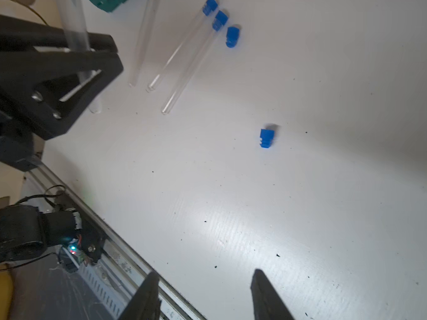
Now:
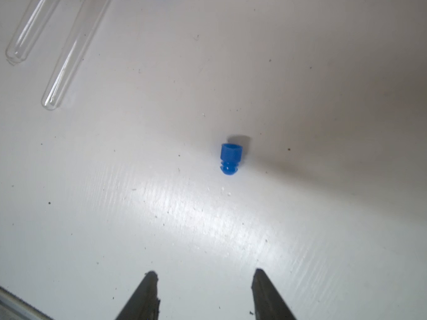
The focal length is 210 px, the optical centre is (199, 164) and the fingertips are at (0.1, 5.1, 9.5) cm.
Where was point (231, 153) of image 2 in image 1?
[265, 132]
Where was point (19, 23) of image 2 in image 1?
[156, 71]
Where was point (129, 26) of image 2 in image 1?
[215, 67]
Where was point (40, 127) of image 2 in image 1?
[156, 125]
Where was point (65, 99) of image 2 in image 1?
[172, 109]
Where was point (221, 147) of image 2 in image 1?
[260, 130]
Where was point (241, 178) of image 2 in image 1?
[272, 150]
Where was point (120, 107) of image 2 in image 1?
[203, 111]
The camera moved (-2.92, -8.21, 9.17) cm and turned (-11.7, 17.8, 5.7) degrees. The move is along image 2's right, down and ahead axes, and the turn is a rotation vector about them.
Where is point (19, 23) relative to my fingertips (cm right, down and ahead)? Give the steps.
In image 1: (156, 71)
Lens distortion: small, but non-square pixels can throw off triangulation
Depth by eye ≈ 19.5 cm
Right of the camera ≈ -16.9 cm
Down from the camera ≈ -12.3 cm
From the fingertips = (right, down, depth) − fingertips = (-16.9, -12.3, 19.5) − (0.1, 5.1, 9.5) = (-17.0, -17.4, 10.0) cm
Would the fingertips close on that exact spot? no
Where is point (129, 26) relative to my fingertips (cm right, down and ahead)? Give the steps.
In image 1: (215, 67)
Lens distortion: small, but non-square pixels can throw off triangulation
Depth by eye ≈ 17.2 cm
Right of the camera ≈ -5.8 cm
Down from the camera ≈ -10.6 cm
From the fingertips = (right, down, depth) − fingertips = (-5.8, -10.6, 17.2) − (0.1, 5.1, 9.5) = (-5.9, -15.7, 7.7) cm
Would the fingertips close on that exact spot? no
